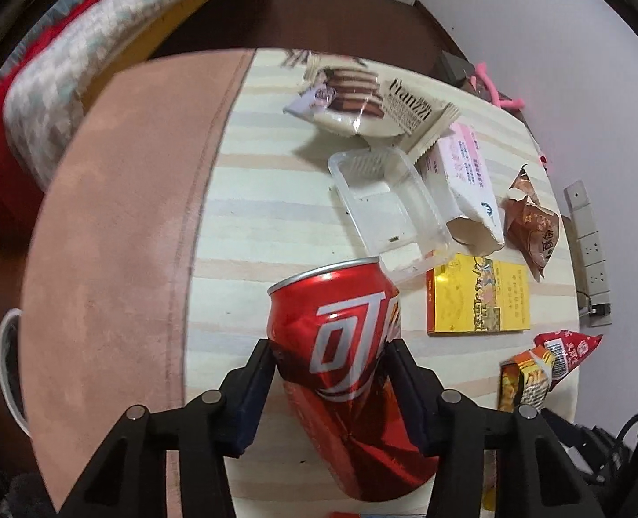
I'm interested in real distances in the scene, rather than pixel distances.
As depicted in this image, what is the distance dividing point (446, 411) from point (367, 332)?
0.039m

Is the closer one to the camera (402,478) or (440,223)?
(402,478)

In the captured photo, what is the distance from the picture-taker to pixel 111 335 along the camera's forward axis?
13.6 cm

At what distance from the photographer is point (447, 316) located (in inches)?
6.25

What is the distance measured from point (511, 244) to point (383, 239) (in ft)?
0.427

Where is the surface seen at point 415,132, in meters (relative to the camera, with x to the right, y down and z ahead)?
(0.065, -0.088, 0.162)

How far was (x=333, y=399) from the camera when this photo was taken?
0.296ft

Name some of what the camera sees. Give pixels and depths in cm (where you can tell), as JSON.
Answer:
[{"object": "clear plastic tray", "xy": [390, 214]}, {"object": "Franzzi biscuit wrapper", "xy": [363, 104], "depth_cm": 14.8}, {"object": "dented red cola can", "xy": [346, 363], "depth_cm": 8.8}, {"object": "power strip", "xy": [590, 249]}, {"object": "pink cloth", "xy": [117, 249], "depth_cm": 15.3}]

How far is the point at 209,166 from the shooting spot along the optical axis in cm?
17.9

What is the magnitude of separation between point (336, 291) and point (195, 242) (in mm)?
113

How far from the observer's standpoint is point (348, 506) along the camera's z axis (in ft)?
0.404

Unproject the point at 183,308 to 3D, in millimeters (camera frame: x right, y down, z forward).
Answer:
(-84, 29, 149)

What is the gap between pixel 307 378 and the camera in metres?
0.092

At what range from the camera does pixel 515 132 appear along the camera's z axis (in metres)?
0.257

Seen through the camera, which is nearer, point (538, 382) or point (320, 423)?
point (320, 423)

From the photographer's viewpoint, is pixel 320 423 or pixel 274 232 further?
pixel 274 232

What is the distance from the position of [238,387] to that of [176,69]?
31.3cm

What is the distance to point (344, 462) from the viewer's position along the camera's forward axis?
0.094 m
